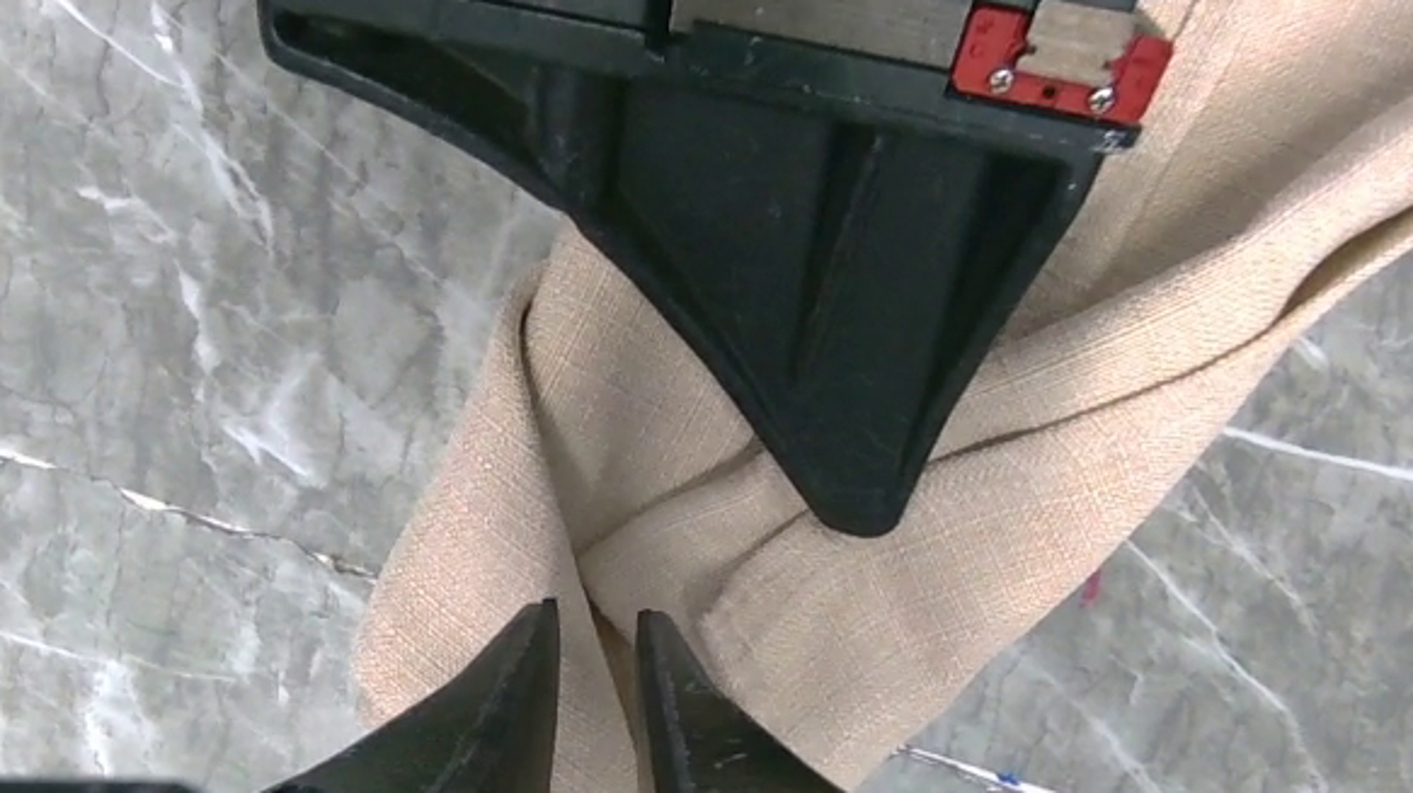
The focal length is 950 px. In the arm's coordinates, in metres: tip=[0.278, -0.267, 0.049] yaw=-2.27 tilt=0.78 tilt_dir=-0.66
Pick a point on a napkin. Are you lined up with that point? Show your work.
Napkin: pixel (977, 537)
Spot straight below the gripper: (609, 593)
Offset right in the picture ≈ 0.066 m
Offset up in the picture ≈ 0.013 m
Picture right, in the arm's axes = (cos(yaw), sin(yaw)) = (cos(-2.27), sin(-2.27)) = (-0.644, -0.765)
Picture up, in the arm's axes = (-sin(yaw), cos(yaw)) = (0.765, -0.644)
Move = offset right · picture right + offset up · picture up = 0.066 · (-0.644, -0.765) + 0.013 · (0.765, -0.644) = (-0.033, -0.059) m
Goal = tip + move = (0.278, -0.267) + (-0.033, -0.059) = (0.245, -0.326) m
Length of the move = √((-0.033)² + (-0.059)²) = 0.068 m
Lined up (within 0.02 m)? 0.068 ≥ 0.02, so no
